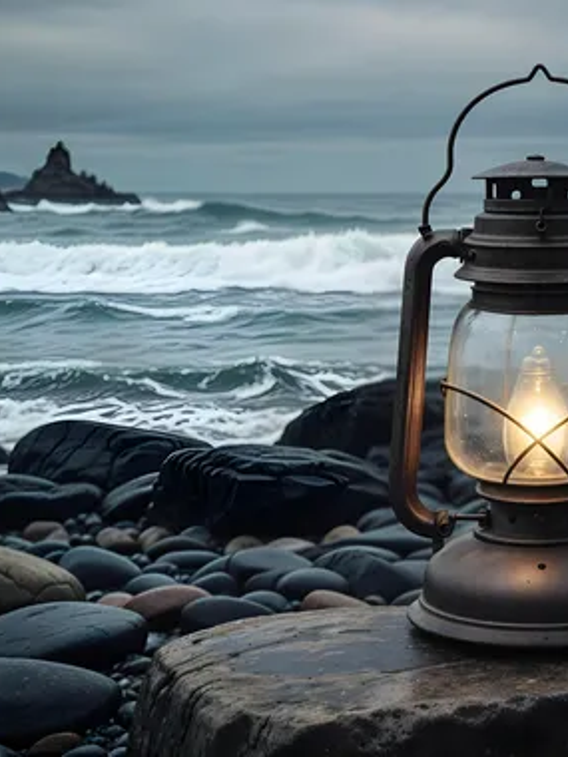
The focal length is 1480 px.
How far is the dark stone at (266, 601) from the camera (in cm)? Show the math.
Opposite edges: (248, 592), (288, 609)
Real size ~ 11.3 cm
Apparent size = sqrt((288 - 248)**2 + (609 - 592)**2) = 43 px
Distance from the camera = focal length * real size / apparent size = 1480 * 11.3 / 43 = 388.9 cm
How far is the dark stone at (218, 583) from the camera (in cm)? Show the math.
Opposite edges: (192, 583), (238, 585)
Real size ~ 13.0 cm
Apparent size = sqrt((238 - 192)**2 + (585 - 583)**2) = 46 px
Distance from the camera = focal length * real size / apparent size = 1480 * 13.0 / 46 = 418.3 cm
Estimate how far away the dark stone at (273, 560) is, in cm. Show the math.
Opposite edges: (226, 572), (303, 556)
Real size ~ 22.8 cm
Apparent size = sqrt((303 - 226)**2 + (572 - 556)**2) = 79 px
Distance from the camera = focal length * real size / apparent size = 1480 * 22.8 / 79 = 427.1 cm
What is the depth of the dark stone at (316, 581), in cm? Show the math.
Opposite edges: (275, 589), (343, 577)
Real size ~ 19.0 cm
Apparent size = sqrt((343 - 275)**2 + (589 - 577)**2) = 69 px
Distance from the camera = focal length * real size / apparent size = 1480 * 19.0 / 69 = 407.5 cm
